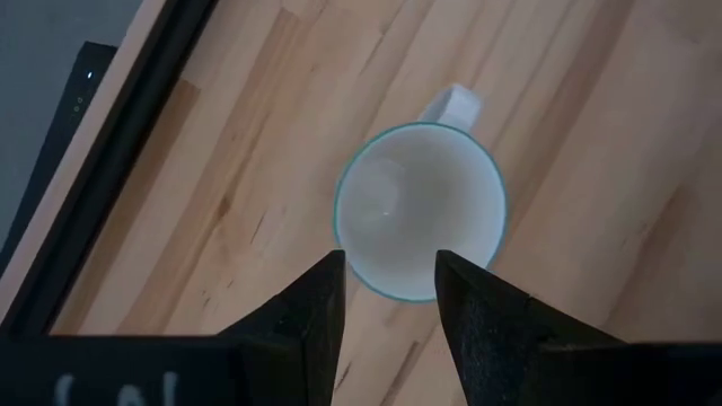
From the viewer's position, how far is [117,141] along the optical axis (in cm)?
22.9

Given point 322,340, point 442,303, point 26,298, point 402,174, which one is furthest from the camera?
point 26,298

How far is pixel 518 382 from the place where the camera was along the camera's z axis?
6.2cm

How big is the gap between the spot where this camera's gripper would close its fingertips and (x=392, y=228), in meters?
0.063

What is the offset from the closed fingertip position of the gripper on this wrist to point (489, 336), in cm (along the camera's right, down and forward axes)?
(1.5, 0.7, -3.7)

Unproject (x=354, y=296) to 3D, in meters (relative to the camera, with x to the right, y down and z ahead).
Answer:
(-0.007, 0.067, 0.274)

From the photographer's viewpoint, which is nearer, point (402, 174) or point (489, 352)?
point (489, 352)

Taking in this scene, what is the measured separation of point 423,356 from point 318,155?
176 millimetres

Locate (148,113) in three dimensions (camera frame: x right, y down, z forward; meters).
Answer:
(-0.139, -0.060, 0.233)

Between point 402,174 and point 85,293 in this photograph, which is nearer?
point 402,174

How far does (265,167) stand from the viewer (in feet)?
0.838

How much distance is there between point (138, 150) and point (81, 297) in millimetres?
108

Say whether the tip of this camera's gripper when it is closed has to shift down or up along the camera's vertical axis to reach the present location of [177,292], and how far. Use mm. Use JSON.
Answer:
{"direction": "down", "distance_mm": 41}

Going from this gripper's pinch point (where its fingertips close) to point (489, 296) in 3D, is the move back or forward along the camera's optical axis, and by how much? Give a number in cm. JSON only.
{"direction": "back", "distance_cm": 3.5}

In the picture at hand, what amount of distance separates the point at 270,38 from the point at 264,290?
176 millimetres

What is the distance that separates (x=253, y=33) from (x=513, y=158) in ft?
0.689

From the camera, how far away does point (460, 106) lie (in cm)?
17.6

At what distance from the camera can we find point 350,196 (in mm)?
163

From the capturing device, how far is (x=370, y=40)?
258 mm

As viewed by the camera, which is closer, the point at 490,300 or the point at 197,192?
the point at 490,300

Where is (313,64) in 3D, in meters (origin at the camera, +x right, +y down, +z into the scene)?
(-0.036, -0.099, 0.254)

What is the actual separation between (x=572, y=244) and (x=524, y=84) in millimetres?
134

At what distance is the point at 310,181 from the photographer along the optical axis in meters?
0.261

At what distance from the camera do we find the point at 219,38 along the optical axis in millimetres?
244

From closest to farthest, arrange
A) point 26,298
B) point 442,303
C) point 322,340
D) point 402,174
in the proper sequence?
point 322,340 < point 442,303 < point 402,174 < point 26,298

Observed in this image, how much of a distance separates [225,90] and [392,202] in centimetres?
15.3

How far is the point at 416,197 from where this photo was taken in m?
0.172
